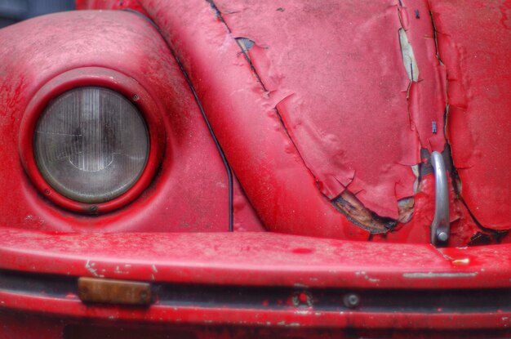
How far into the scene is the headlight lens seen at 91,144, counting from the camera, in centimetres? 116.0 centimetres
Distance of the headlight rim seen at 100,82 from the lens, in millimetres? 1163 millimetres
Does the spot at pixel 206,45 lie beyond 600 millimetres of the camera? yes
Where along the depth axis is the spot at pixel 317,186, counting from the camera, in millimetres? 1189 millimetres
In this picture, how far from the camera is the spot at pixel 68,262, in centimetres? 105.9 centimetres
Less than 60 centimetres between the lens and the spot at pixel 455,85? no
